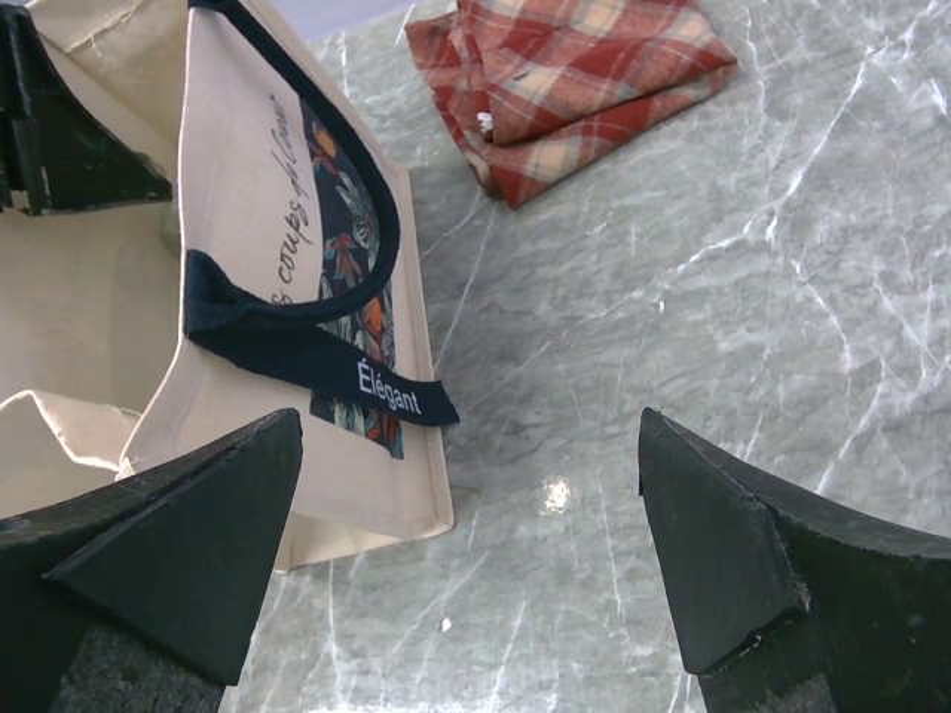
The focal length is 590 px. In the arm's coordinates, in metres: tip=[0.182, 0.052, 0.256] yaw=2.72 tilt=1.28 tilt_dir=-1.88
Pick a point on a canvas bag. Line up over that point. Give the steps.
Canvas bag: at (130, 290)
Going straight down, the gripper lands at: (628, 525)
Gap right in the picture ≈ -0.303 m
Gap up in the picture ≈ 0.153 m
Picture right, in the arm's axes = (cos(yaw), sin(yaw)) = (cos(2.72), sin(2.72)) = (-0.912, 0.409)
Picture up, in the arm's axes = (-sin(yaw), cos(yaw)) = (-0.409, -0.912)
Move = gap right × picture right + gap up × picture up = -0.303 × (-0.912, 0.409) + 0.153 × (-0.409, -0.912) = (0.214, -0.263) m
New position = tip + move = (0.182, 0.052) + (0.214, -0.263) = (0.396, -0.211) m
Distance to move = √(0.214² + (-0.263)²) = 0.339 m
Lined up before the move (within 0.02 m)? 0.339 ≥ 0.02, so no
